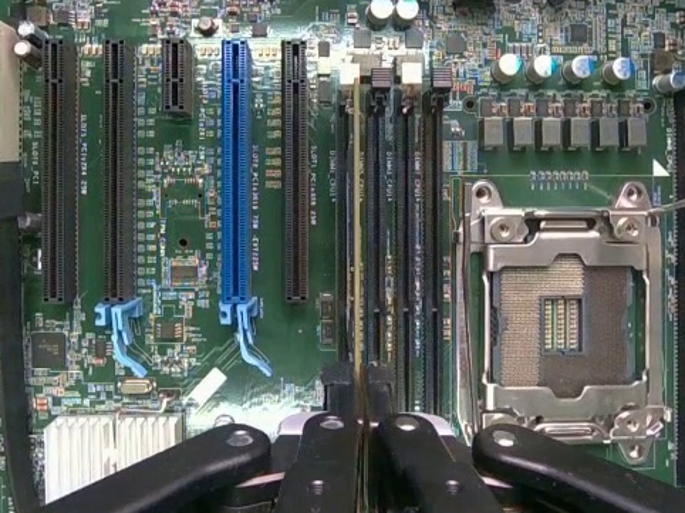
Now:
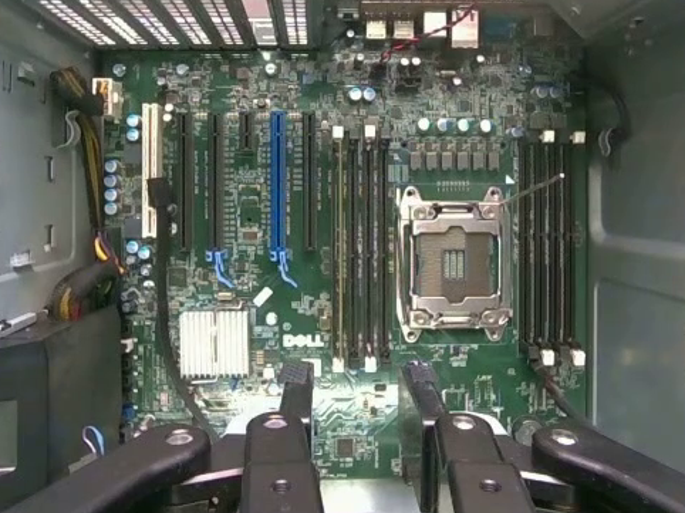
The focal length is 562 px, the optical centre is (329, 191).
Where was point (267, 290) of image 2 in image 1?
[217, 375]
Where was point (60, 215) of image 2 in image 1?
out of view
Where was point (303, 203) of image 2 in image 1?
[283, 213]
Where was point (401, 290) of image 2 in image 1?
[466, 374]
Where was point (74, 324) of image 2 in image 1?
out of view
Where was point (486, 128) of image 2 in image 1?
[623, 73]
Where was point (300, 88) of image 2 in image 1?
[278, 0]
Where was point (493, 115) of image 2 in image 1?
[630, 52]
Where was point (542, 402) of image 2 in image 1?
out of view
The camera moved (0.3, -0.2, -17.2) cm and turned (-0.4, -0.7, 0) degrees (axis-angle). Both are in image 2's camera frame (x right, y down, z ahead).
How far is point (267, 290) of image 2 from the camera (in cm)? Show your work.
Same point in image 1: (217, 375)
Lens distortion: small
Without the rotation = (217, 375) rotated by (0.4, 0.7, 0) degrees = (224, 370)
Disparity in y = 370 - 290 = 80 px
Pixels from centre = 370 - 191 = 179 px
Depth = (focal length * move down - pixels from centre * move ahead) / disparity = (562 * (-0.2) - 179 * (-17.2)) / 80 = (-112.4 - (-3078.8)) / 80 = 2966.4 / 80 = 37.1 cm
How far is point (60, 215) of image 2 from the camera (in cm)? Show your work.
Same point in image 1: out of view, so can't triangulate
Estimated depth: about 32.2 cm
